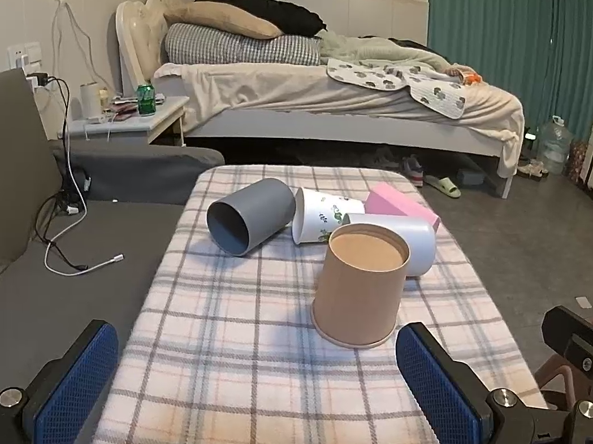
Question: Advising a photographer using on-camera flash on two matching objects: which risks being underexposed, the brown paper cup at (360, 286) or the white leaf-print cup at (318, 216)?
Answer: The white leaf-print cup.

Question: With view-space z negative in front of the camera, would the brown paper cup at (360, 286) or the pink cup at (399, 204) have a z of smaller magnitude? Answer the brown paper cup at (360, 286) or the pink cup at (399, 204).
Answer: The brown paper cup.

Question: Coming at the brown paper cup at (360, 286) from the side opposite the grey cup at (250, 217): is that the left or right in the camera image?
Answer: Right.

